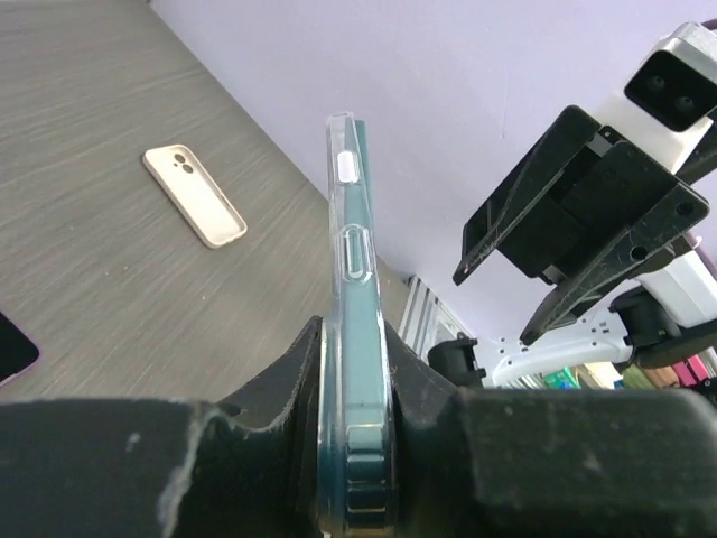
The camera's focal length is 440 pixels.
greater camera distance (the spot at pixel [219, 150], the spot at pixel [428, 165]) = the spot at pixel [428, 165]
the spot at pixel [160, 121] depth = 0.60 metres
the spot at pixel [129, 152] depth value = 0.54 metres
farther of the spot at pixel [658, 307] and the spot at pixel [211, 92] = the spot at pixel [211, 92]
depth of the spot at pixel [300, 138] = 0.82 metres
